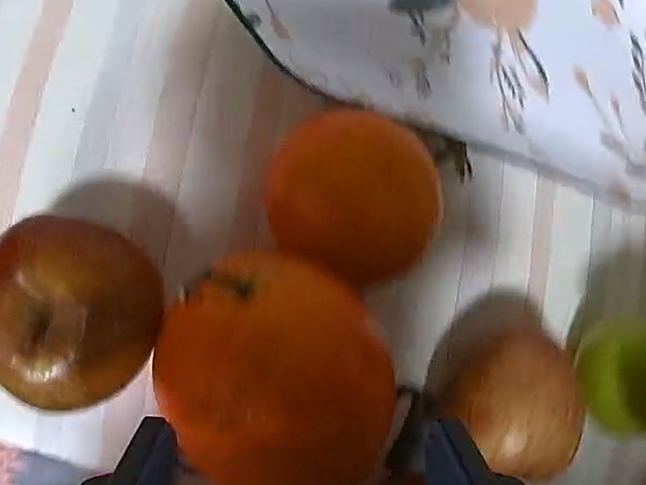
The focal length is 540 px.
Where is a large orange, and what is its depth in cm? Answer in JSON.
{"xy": [273, 365], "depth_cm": 13.7}
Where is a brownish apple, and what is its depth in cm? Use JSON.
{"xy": [64, 313], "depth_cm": 14.0}
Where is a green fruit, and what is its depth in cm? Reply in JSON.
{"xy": [626, 361], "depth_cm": 20.5}
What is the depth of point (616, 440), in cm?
25.3
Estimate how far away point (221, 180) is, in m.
0.206
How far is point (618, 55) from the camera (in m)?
0.246
